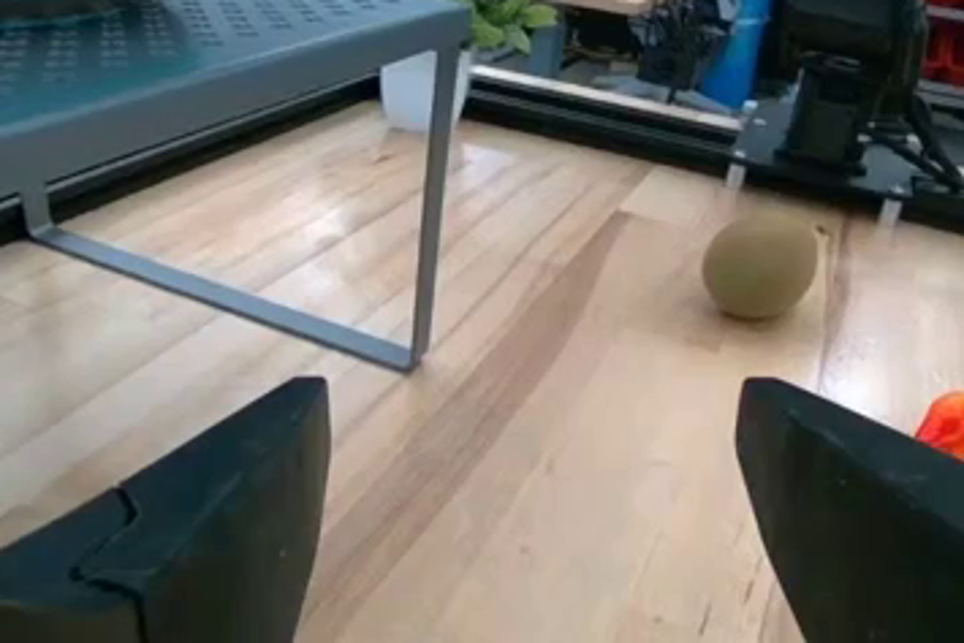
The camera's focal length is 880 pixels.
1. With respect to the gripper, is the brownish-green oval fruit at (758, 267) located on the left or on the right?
right
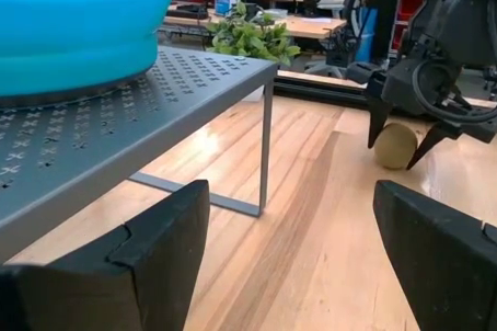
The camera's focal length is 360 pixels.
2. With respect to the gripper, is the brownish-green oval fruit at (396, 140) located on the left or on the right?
right
